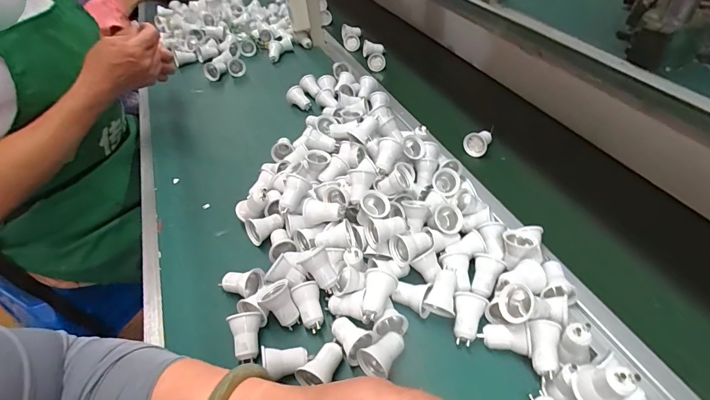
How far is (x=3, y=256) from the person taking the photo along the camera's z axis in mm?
592

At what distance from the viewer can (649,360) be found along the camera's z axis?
324 millimetres

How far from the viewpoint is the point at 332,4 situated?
100.2 cm

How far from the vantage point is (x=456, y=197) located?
460 millimetres

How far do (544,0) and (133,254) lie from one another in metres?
1.231

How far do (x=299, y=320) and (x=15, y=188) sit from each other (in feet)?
1.279

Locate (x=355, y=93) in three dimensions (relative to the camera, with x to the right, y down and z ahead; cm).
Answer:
(0.3, -19.5, 68.1)

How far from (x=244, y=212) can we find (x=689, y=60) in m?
0.856

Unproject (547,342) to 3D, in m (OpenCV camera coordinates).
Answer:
(0.168, 0.124, 0.322)

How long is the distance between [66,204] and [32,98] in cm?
19.3

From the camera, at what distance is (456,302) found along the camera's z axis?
362 millimetres

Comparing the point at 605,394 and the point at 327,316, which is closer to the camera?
the point at 605,394

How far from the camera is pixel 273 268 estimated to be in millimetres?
399

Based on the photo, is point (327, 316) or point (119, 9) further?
point (119, 9)

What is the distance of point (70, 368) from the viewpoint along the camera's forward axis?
300 millimetres

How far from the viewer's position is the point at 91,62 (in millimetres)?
506

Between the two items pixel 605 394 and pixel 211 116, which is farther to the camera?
pixel 211 116

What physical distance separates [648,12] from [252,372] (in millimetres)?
901

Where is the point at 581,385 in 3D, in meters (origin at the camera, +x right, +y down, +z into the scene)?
(0.172, 0.141, 0.281)

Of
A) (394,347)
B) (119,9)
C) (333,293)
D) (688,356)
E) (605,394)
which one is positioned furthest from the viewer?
(119,9)

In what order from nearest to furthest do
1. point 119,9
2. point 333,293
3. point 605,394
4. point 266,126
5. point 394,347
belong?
point 605,394
point 394,347
point 333,293
point 266,126
point 119,9

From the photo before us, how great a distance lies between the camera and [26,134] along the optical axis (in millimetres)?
474

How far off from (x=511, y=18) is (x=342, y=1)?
432 mm
